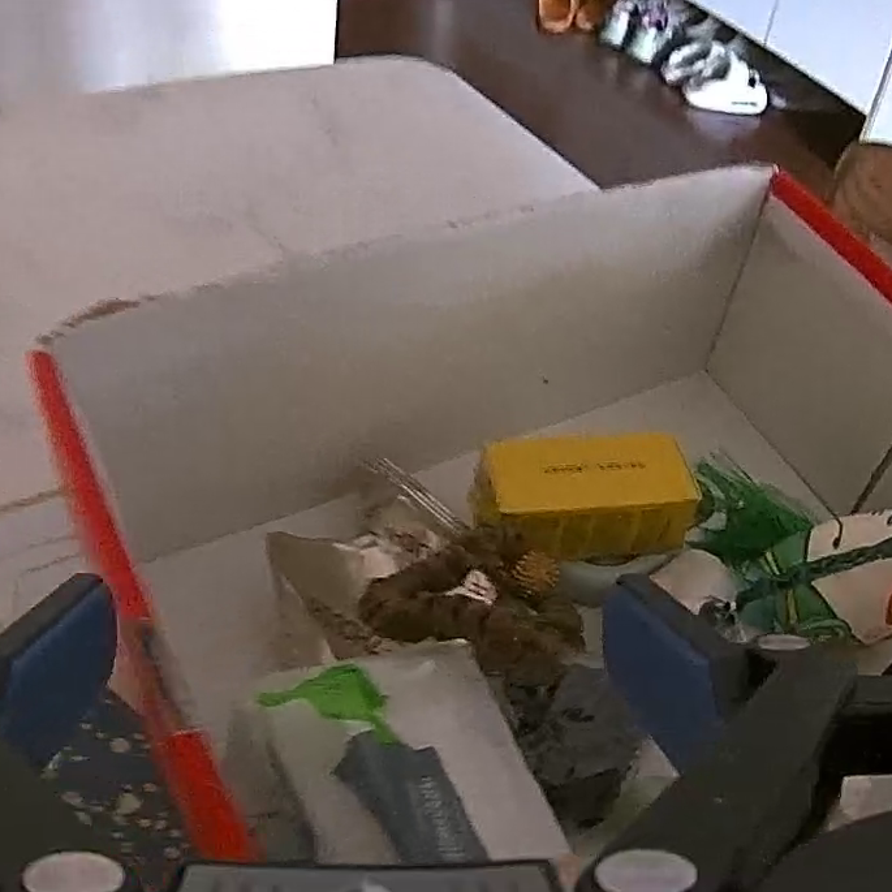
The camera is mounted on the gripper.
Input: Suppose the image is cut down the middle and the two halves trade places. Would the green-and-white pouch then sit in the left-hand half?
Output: yes
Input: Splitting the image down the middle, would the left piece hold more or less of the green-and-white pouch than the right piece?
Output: less
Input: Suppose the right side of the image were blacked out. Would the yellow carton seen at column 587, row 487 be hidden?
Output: yes
